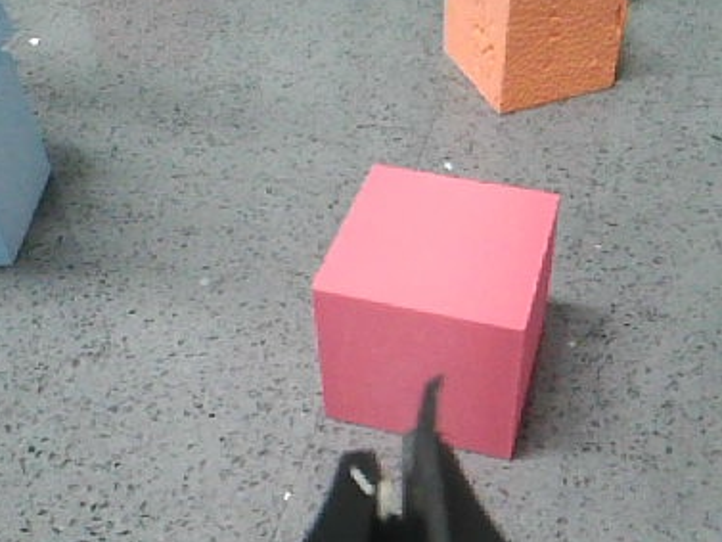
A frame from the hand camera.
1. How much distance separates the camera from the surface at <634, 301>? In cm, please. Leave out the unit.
34.0
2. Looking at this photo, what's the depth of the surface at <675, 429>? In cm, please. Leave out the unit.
29.8
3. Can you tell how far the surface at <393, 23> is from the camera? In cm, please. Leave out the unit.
49.3
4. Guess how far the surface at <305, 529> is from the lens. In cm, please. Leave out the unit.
27.8
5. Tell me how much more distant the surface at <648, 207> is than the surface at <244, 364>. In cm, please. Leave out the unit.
5.1
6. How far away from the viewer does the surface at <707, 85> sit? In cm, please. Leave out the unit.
43.9
